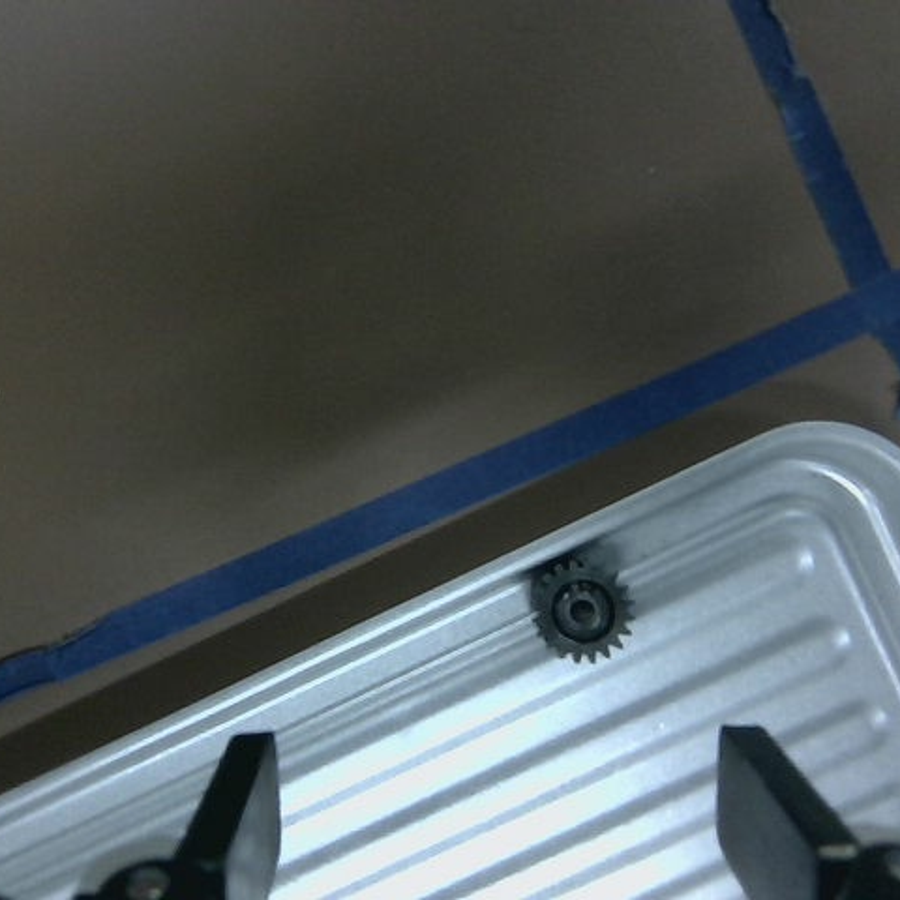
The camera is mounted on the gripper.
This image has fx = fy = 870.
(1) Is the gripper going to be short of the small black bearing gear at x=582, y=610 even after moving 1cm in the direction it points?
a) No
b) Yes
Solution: b
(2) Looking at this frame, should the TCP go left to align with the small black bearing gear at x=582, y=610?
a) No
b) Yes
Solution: a
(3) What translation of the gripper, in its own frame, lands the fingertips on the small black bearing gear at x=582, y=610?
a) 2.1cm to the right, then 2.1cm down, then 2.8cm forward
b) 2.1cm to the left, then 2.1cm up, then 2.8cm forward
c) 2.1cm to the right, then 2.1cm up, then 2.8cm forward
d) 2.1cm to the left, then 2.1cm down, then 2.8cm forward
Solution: c
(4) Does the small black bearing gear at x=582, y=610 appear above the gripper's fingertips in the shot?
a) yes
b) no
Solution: a
